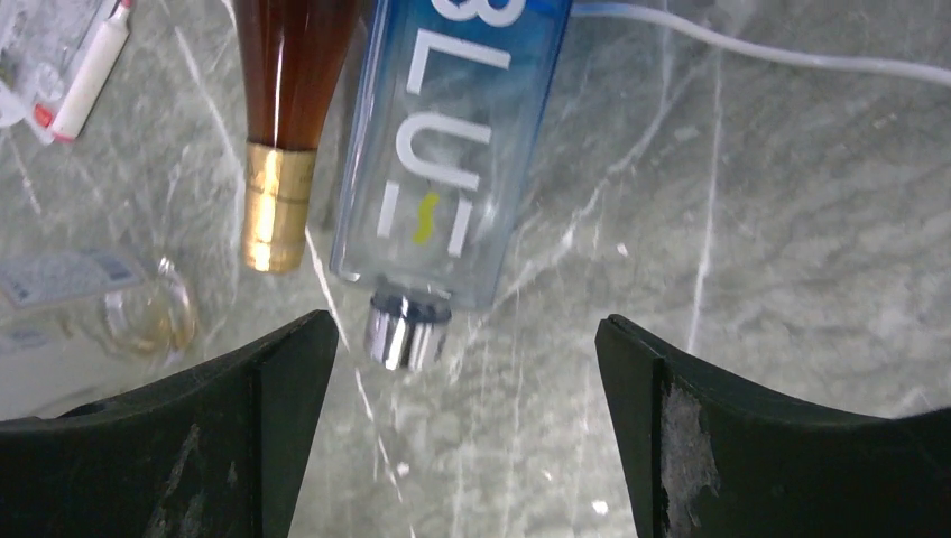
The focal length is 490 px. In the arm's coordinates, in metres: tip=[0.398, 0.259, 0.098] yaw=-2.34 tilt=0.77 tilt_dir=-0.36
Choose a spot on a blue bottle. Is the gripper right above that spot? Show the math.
Blue bottle: pixel (449, 146)
Going straight down, the gripper lands at: (540, 276)
Offset right in the image ≈ -0.012 m
Offset up in the image ≈ 0.055 m
Image right, in the arm's axes = (cos(yaw), sin(yaw)) = (cos(-2.34), sin(-2.34)) = (-0.696, -0.718)
Image up, in the arm's axes = (-sin(yaw), cos(yaw)) = (0.718, -0.696)
Move = offset right × image right + offset up × image up = -0.012 × (-0.696, -0.718) + 0.055 × (0.718, -0.696) = (0.048, -0.030) m
Target = tip + move = (0.398, 0.259) + (0.048, -0.030) = (0.446, 0.229) m
Distance to move = √(0.048² + (-0.030)²) = 0.057 m
Lined up (within 0.02 m)? 0.057 ≥ 0.02, so no
